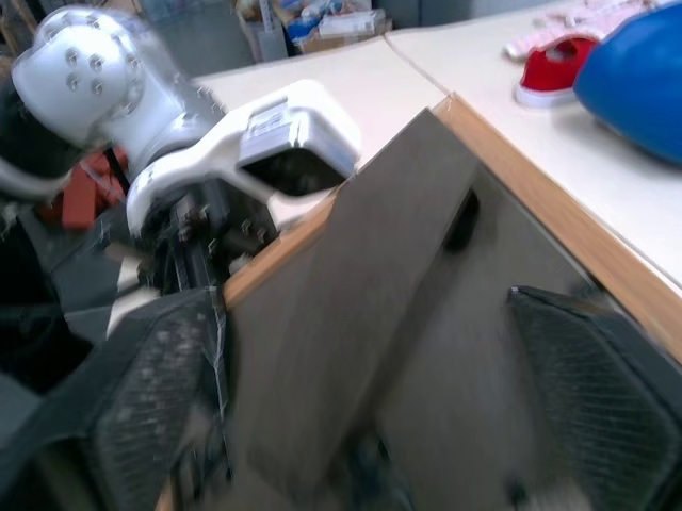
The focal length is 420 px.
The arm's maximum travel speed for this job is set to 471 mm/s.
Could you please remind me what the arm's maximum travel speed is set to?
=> It is 471 mm/s.
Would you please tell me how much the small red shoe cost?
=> I'm sorry, but the photo can't tell me its price.
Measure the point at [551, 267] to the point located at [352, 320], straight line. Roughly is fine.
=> 5 centimetres.
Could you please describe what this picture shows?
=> A tilted, slightly blurry view from a gripper shows dark textured fingers over a dark grey panel with wooden edging, a white and silver robotic device to the left, and pale tabletops with a small red shoe and a shiny blue object.
